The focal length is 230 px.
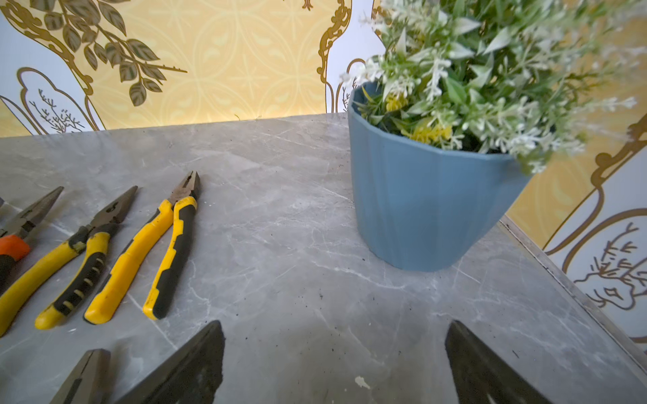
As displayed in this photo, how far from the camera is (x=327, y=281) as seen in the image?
0.661 ft

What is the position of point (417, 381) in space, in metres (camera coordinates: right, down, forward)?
(0.057, 0.111, 0.151)

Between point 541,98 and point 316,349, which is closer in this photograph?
point 541,98

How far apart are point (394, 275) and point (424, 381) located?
7.5cm

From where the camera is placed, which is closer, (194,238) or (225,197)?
(194,238)

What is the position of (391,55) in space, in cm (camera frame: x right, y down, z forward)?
(3.3, -7.5, 12.4)

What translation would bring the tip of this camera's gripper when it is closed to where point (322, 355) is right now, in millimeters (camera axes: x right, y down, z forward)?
(-6, 49, 66)

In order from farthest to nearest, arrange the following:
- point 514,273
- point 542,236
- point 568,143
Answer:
1. point 542,236
2. point 514,273
3. point 568,143

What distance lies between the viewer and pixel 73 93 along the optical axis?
414 millimetres

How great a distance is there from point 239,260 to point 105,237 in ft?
0.447

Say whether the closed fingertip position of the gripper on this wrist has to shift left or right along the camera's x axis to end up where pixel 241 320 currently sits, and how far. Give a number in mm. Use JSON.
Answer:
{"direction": "left", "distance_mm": 70}

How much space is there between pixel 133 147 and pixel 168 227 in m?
0.238

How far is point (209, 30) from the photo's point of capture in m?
0.387

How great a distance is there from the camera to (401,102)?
0.127m

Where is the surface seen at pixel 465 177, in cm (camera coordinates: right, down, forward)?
(7.3, -1.3, 12.3)

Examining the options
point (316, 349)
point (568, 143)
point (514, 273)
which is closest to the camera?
point (568, 143)

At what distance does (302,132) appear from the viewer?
41.8cm

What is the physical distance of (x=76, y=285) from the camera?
181 mm

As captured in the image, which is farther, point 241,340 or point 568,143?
point 241,340

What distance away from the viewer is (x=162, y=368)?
6.8 centimetres

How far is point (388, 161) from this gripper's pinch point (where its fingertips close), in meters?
0.092

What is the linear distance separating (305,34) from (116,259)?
40.8 cm

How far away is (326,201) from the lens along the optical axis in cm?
28.0

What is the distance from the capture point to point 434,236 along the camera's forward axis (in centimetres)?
16.5

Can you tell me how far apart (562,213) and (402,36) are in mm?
268

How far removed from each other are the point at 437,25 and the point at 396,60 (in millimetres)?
22

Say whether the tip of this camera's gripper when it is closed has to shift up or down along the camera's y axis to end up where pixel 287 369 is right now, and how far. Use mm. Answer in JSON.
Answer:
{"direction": "down", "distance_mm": 54}
